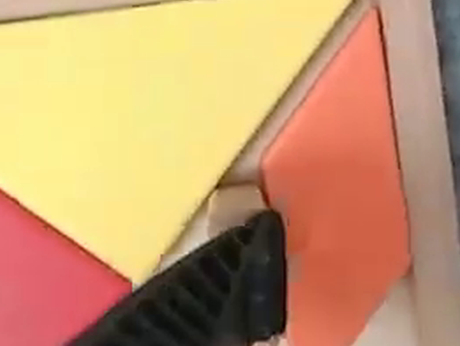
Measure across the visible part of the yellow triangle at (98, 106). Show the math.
Actual span ≈ 4.7 cm
Endpoints: (87, 13), (120, 273)
Apparent span = √((120 - 87)² + (273 - 13)²) = 262 px
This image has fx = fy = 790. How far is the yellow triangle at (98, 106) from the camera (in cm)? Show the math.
Distance = focal length × actual span / apparent span = 790 × 4.7 / 262 = 14.2 cm
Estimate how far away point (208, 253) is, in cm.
11.5
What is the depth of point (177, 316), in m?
0.102
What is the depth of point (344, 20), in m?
0.152
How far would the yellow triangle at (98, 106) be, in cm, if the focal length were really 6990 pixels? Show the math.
Distance = focal length × actual span / apparent span = 6990 × 4.7 / 262 = 125.4 cm
